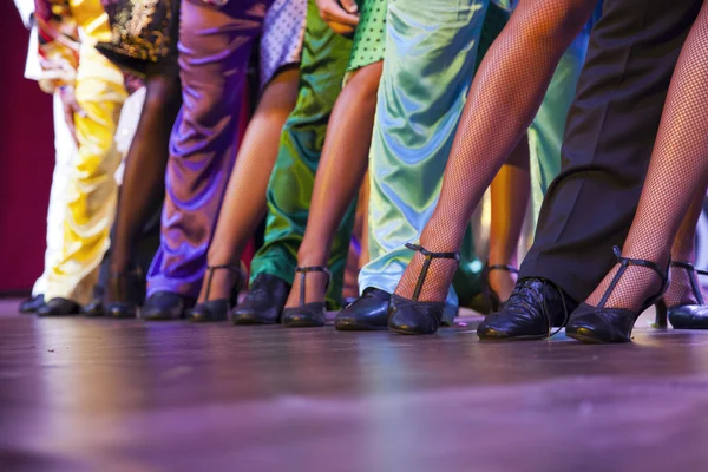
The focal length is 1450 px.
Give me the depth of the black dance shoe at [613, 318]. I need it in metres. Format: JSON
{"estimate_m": 2.386}
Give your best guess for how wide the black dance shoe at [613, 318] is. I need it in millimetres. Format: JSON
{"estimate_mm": 84}
